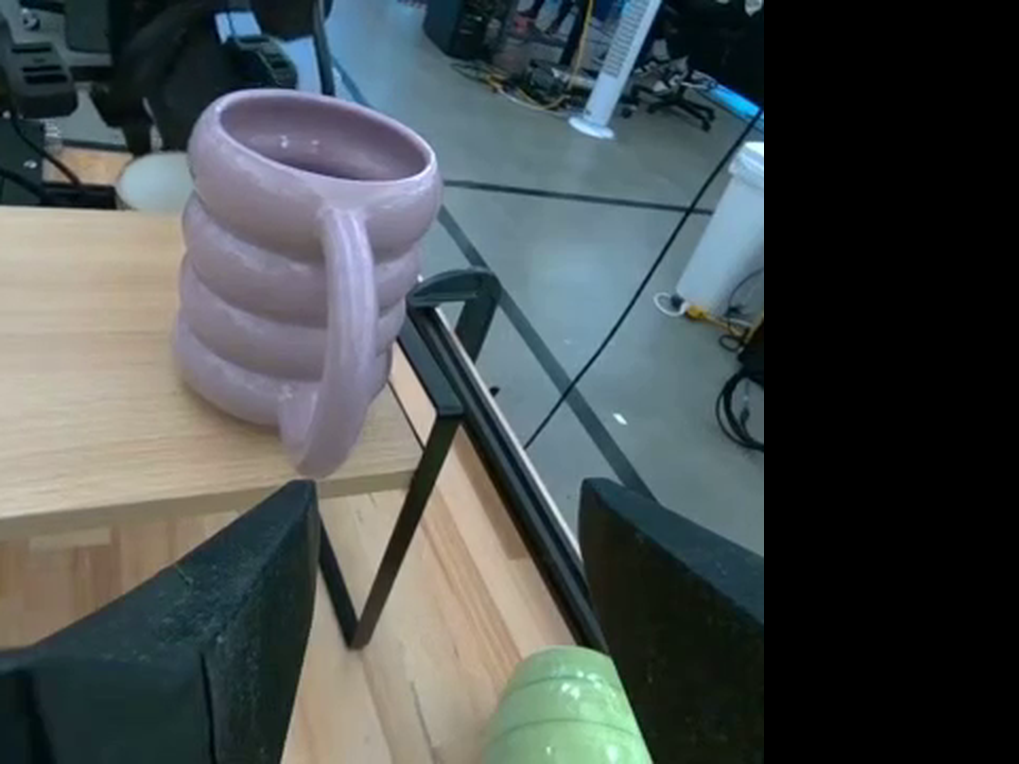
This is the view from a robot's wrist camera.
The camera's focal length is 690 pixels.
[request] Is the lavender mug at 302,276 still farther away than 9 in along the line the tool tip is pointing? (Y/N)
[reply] N.
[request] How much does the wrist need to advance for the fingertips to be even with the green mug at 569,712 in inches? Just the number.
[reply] 5.2
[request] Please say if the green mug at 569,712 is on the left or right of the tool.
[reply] right
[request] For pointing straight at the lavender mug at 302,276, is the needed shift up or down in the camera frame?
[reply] up
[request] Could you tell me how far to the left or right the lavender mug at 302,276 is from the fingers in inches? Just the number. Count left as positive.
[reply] 1.5
